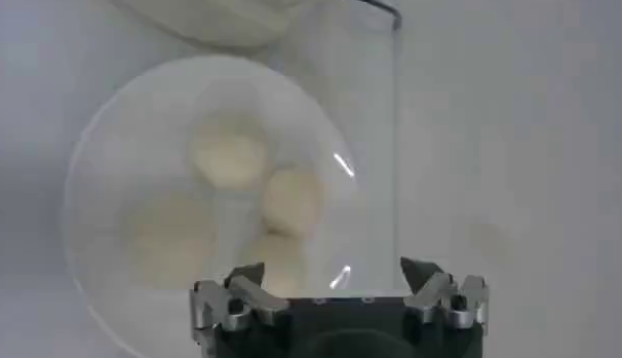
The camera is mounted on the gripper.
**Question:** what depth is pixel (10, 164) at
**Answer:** 26.1 cm.

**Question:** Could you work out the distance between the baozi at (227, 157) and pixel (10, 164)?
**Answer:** 16.8 cm.

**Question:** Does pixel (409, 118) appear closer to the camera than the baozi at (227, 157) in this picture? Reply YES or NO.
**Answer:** NO.

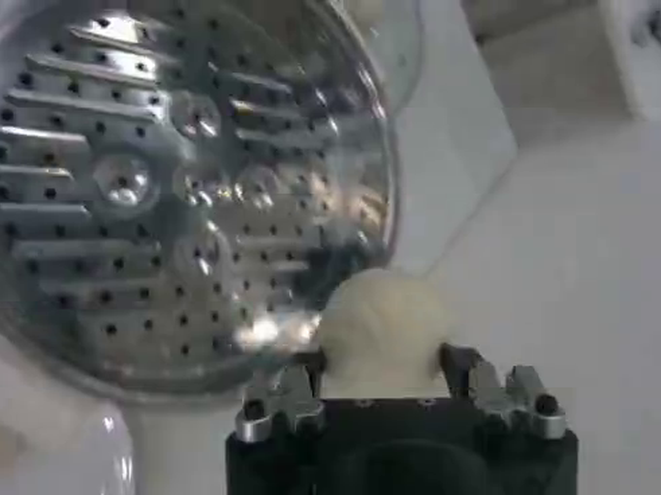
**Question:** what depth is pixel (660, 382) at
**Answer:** 39.1 cm.

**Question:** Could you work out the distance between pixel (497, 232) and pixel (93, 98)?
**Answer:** 60.2 cm.

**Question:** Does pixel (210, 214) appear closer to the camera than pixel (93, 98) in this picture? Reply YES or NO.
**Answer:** NO.

